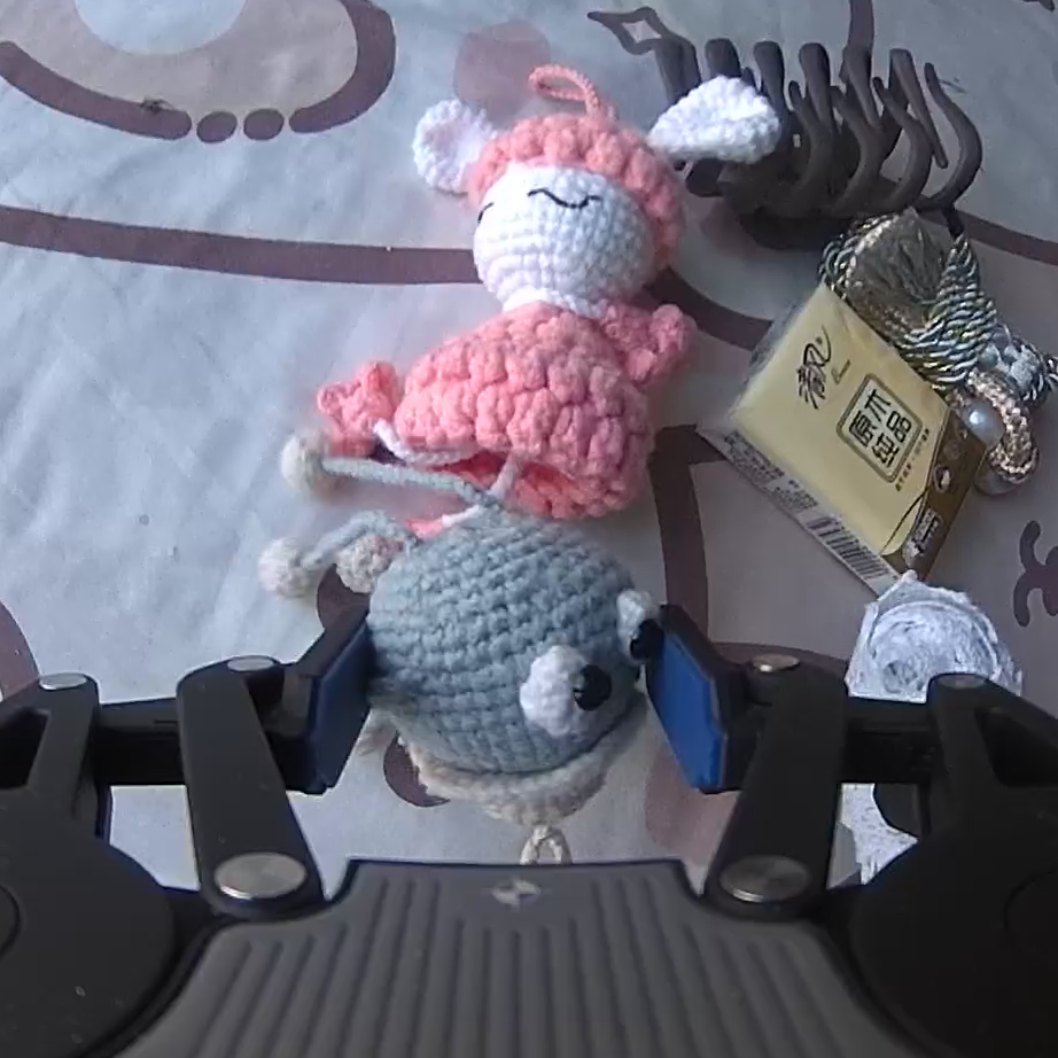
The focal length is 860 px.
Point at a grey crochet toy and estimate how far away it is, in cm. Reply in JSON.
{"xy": [512, 639], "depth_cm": 12.7}
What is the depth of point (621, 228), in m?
0.195
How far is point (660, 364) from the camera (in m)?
0.201
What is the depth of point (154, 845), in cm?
17.5
